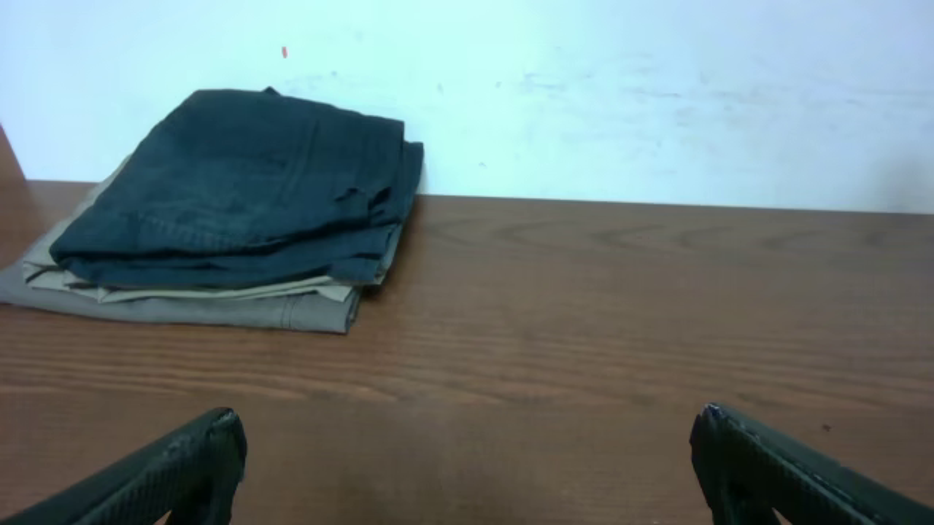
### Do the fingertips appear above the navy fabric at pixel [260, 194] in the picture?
No.

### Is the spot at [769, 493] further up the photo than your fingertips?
No.

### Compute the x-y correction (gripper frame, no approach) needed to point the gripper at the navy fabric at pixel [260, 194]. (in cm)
The alignment correction needed for the navy fabric at pixel [260, 194] in the gripper's own frame is 18.2 cm left and 5.5 cm down.

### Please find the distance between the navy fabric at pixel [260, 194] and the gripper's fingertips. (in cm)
The navy fabric at pixel [260, 194] is 37.5 cm away.

